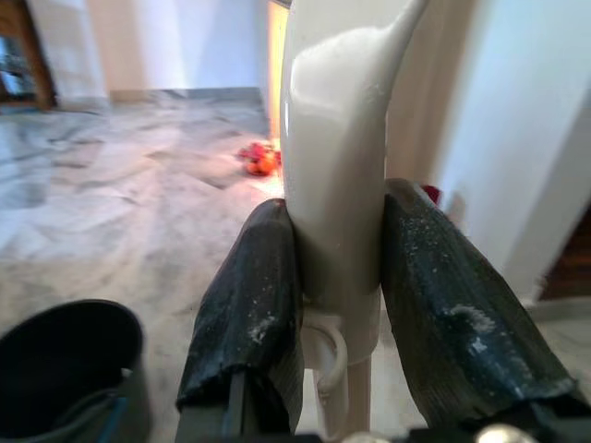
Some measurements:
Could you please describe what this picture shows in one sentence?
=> A gripper with two dark fingers holds a glossy, pale, elongated object above a marble-patterned floor, with a dark round container at the lower left and a small reddish item blurred in the background.
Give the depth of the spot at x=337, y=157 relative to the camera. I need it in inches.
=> 2.8
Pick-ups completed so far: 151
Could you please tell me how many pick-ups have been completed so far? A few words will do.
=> 151 pick-ups
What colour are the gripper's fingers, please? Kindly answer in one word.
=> Black
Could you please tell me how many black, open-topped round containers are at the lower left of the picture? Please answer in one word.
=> One
